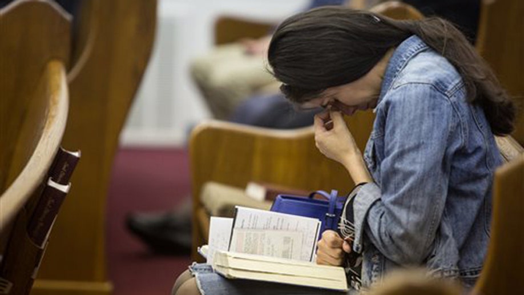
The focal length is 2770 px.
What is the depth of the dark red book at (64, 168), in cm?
464.1
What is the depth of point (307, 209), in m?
4.89
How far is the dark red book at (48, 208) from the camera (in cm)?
458.5
